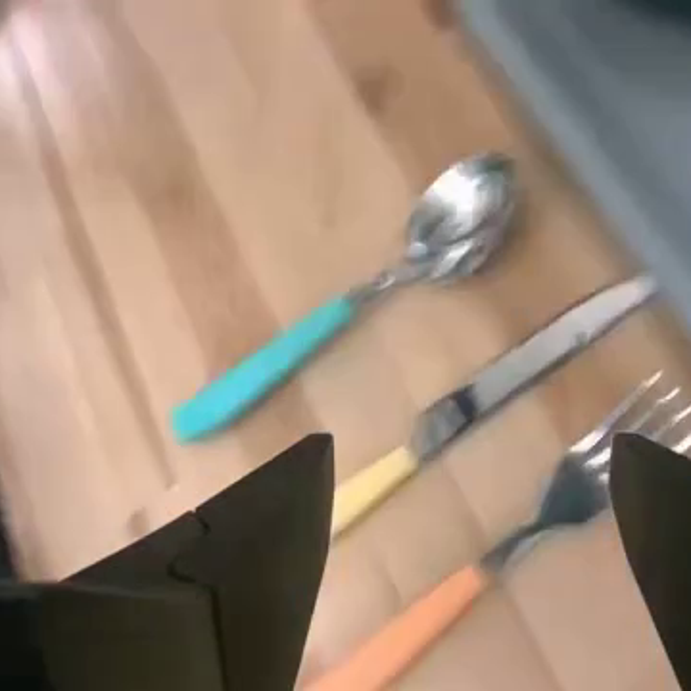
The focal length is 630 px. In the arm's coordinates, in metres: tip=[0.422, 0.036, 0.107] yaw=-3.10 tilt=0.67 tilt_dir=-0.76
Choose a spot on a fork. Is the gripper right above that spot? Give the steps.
Fork: pixel (574, 498)
Spot straight below the gripper: (611, 433)
Offset right in the image ≈ -0.013 m
Offset up in the image ≈ -0.022 m
Image right, in the arm's axes = (cos(yaw), sin(yaw)) = (cos(-3.10), sin(-3.10)) = (-0.999, -0.042)
Image up, in the arm's axes = (-sin(yaw), cos(yaw)) = (0.042, -0.999)
Move = offset right × image right + offset up × image up = -0.013 × (-0.999, -0.042) + (-0.022) × (0.042, -0.999) = (0.012, 0.023) m
New position = tip + move = (0.422, 0.036) + (0.012, 0.023) = (0.434, 0.059) m
Length of the move = √(0.012² + 0.023²) = 0.026 m
Lined up (within 0.02 m)? 0.026 ≥ 0.02, so no
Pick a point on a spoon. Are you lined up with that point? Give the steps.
Spoon: pixel (459, 219)
Spot straight below the gripper: (611, 433)
Offset right in the image ≈ -0.048 m
Offset up in the image ≈ 0.077 m
Image right, in the arm's axes = (cos(yaw), sin(yaw)) = (cos(-3.10), sin(-3.10)) = (-0.999, -0.042)
Image up, in the arm's axes = (-sin(yaw), cos(yaw)) = (0.042, -0.999)
Move = offset right × image right + offset up × image up = -0.048 × (-0.999, -0.042) + 0.077 × (0.042, -0.999) = (0.051, -0.075) m
New position = tip + move = (0.422, 0.036) + (0.051, -0.075) = (0.473, -0.039) m
Length of the move = √(0.051² + (-0.075)²) = 0.091 m
Lined up (within 0.02 m)? 0.091 ≥ 0.02, so no
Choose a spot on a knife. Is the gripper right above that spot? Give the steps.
Knife: pixel (588, 319)
Spot straight below the gripper: (611, 433)
Offset right in the image ≈ -0.006 m
Offset up in the image ≈ 0.039 m
Image right, in the arm's axes = (cos(yaw), sin(yaw)) = (cos(-3.10), sin(-3.10)) = (-0.999, -0.042)
Image up, in the arm's axes = (-sin(yaw), cos(yaw)) = (0.042, -0.999)
Move = offset right × image right + offset up × image up = -0.006 × (-0.999, -0.042) + 0.039 × (0.042, -0.999) = (0.008, -0.039) m
New position = tip + move = (0.422, 0.036) + (0.008, -0.039) = (0.430, -0.003) m
Length of the move = √(0.008² + (-0.039)²) = 0.040 m
Lined up (within 0.02 m)? 0.040 ≥ 0.02, so no
